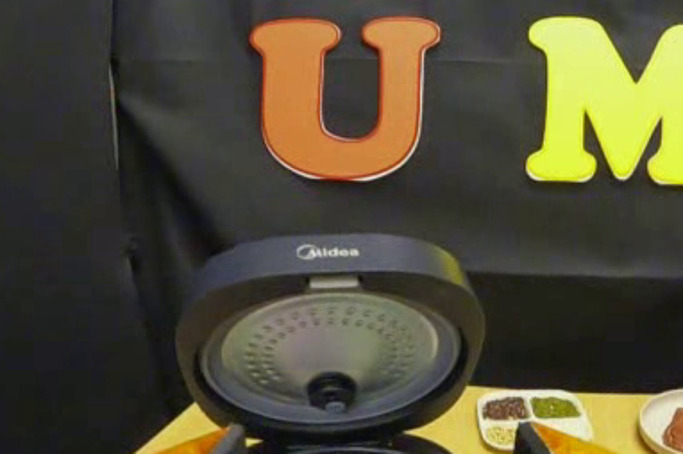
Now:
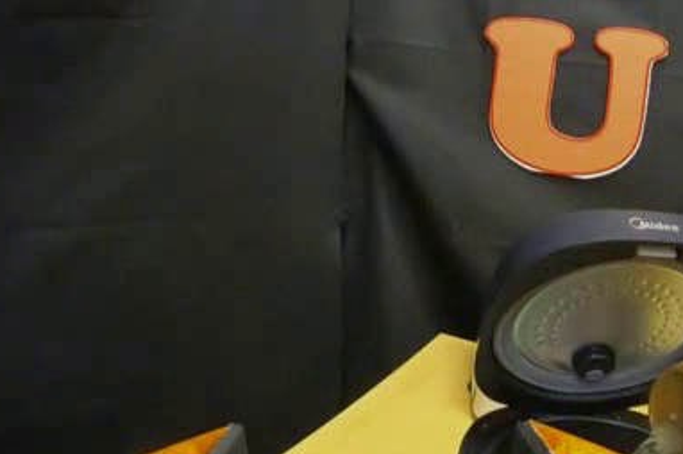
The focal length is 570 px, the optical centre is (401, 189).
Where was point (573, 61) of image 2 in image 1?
[341, 59]
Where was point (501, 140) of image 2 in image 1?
[276, 149]
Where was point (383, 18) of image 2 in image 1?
[148, 35]
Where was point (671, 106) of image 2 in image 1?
[450, 94]
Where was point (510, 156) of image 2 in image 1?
[287, 165]
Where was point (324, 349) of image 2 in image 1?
[143, 382]
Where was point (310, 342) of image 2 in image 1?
[125, 377]
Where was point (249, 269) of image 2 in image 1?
[43, 310]
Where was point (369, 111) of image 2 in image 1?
[142, 134]
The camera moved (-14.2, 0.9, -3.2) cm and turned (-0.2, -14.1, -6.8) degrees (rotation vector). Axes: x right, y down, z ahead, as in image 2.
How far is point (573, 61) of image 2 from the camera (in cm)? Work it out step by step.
Match in image 1: (341, 59)
Lens distortion: too large to triangulate
Estimated depth ≈ 92.2 cm
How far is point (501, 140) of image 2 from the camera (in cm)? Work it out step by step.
Match in image 1: (276, 149)
Lens distortion: too large to triangulate
Estimated depth ≈ 97.8 cm
